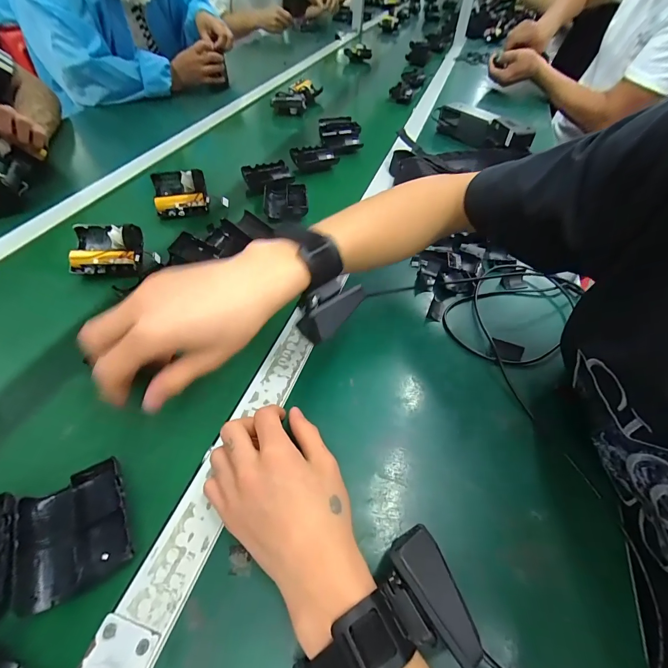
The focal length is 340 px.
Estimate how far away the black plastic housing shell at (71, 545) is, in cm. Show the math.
Edges: (114, 458), (16, 614)
True span ≈ 13.7 cm
Apparent span = √((114 - 16)² + (614 - 458)²) = 184 px
Distance = focal length × true span / apparent span = 340 × 13.7 / 184 = 25.3 cm
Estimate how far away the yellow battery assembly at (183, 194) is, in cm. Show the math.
Edges: (154, 197), (206, 190)
True span ≈ 8.4 cm
Apparent span = √((206 - 154)² + (197 - 190)²) = 52 px
Distance = focal length × true span / apparent span = 340 × 8.4 / 52 = 54.9 cm
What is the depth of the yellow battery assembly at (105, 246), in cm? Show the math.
Edges: (69, 252), (143, 252)
True span ≈ 9.8 cm
Apparent span = 143 - 69 = 74 px
Distance = focal length × true span / apparent span = 340 × 9.8 / 74 = 45.0 cm
